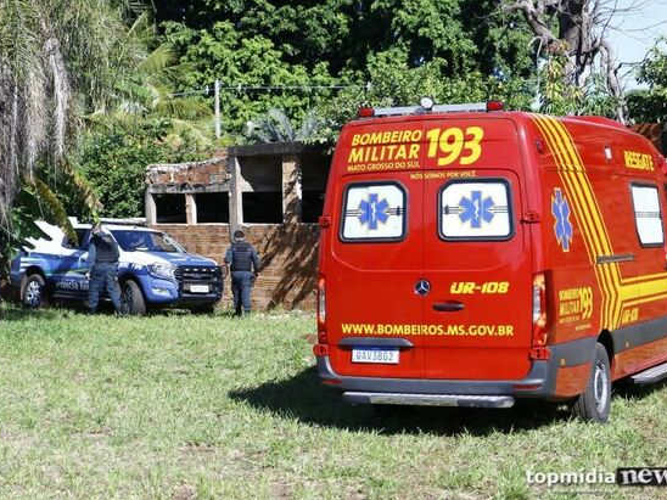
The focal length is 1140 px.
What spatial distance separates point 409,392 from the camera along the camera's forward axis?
9416 mm

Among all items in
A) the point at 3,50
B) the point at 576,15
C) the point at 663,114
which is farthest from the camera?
the point at 576,15

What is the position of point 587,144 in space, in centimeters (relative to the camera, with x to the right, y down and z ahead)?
(225, -94, 1016)

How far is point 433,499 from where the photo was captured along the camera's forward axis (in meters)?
7.56

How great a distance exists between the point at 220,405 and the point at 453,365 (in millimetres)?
2836

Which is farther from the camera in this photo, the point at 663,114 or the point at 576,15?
the point at 576,15

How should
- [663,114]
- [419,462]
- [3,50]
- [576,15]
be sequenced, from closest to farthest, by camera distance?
1. [419,462]
2. [3,50]
3. [663,114]
4. [576,15]

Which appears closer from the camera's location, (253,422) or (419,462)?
(419,462)

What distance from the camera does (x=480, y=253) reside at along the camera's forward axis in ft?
30.0

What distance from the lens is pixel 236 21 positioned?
38.3 metres

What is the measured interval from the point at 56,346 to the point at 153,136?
45.0 feet

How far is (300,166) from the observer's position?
74.4 ft

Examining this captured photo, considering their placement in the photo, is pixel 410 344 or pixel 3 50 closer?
pixel 410 344

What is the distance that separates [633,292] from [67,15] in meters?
9.68

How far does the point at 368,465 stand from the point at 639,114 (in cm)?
1460

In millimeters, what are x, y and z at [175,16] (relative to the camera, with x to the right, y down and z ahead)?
(-5488, -8136, 39826)

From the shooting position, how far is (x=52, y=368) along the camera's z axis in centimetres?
1378

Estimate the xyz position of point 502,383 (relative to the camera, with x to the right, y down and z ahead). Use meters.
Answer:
(1.33, 1.06, 9.07)

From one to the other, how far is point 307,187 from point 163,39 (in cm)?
1645

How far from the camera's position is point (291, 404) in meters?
11.2

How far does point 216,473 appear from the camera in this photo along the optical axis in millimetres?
8294

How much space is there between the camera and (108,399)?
37.4 ft

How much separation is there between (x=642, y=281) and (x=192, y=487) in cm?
511
